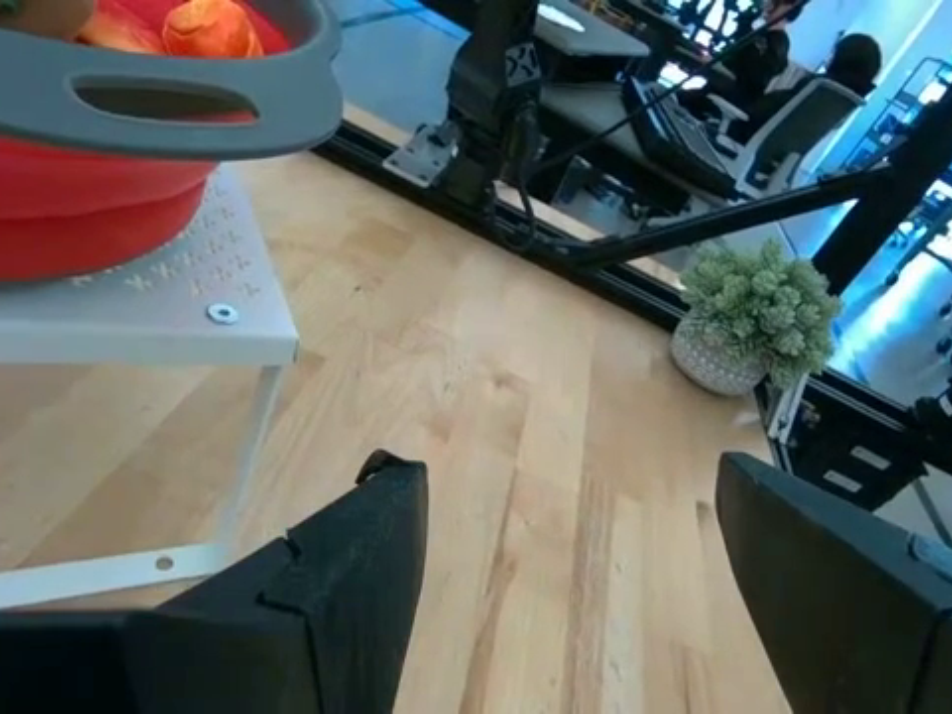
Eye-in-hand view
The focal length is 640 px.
- How far ahead along the tool axis is the red bowl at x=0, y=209 from the TCP? A rough figure will do. Answer in a sentence.
- Projected onto the approach axis, the distance from the fingertips to the red bowl comes to 5 centimetres.
- how far left or right do the fingers have to go to be in line with the red bowl
A rough figure will do. Answer in a sentence.
- Taken left-right from the claw, the red bowl is located 12 centimetres to the left.
